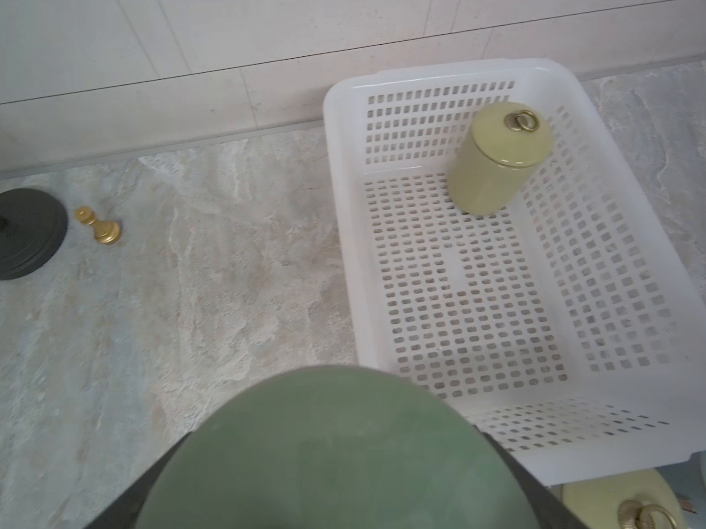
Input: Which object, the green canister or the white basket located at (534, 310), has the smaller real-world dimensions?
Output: green canister
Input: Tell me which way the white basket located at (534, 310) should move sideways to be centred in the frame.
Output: left
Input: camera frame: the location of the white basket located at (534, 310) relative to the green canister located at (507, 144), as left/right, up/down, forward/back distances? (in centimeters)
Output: right 5.0, down 15.3 and forward 3.8
